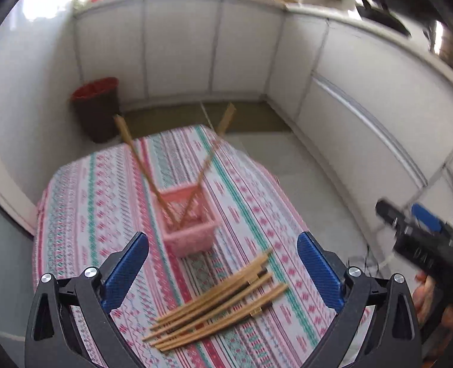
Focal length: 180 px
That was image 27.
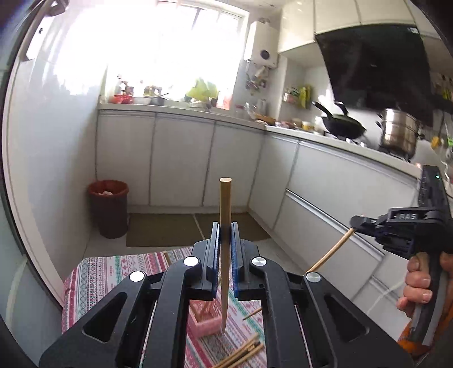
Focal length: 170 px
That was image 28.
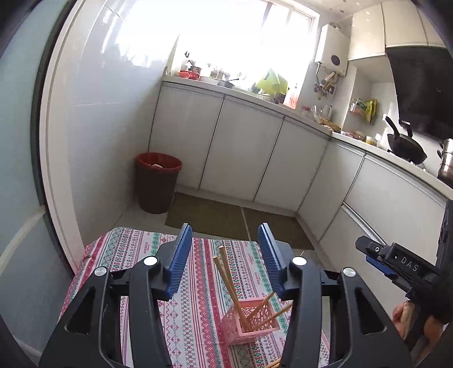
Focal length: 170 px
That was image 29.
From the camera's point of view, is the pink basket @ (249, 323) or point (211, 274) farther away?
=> point (211, 274)
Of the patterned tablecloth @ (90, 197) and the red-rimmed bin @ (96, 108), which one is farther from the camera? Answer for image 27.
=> red-rimmed bin
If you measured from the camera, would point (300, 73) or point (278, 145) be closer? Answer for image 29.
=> point (278, 145)
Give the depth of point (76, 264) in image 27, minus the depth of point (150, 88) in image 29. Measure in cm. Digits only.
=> -52.0
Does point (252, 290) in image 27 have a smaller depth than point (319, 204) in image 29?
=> yes
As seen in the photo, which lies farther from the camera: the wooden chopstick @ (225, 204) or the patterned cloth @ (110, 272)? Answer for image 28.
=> patterned cloth
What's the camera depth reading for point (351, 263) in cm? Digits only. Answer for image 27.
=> 55.7
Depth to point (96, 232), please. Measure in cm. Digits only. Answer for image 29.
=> 55.0
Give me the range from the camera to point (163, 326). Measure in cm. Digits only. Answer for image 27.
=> 20.6
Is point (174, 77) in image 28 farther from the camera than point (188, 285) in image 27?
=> yes
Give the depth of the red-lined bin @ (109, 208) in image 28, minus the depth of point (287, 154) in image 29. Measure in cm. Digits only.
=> -33.3
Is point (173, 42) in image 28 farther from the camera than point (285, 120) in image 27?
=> yes
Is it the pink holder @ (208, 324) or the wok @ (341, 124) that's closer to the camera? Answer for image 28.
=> pink holder
